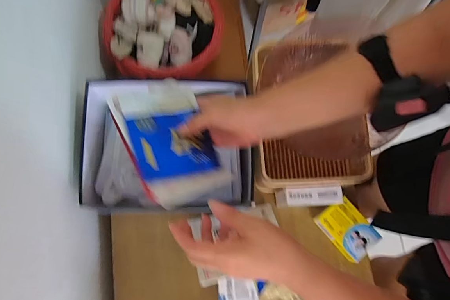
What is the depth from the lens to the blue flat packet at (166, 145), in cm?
39.6
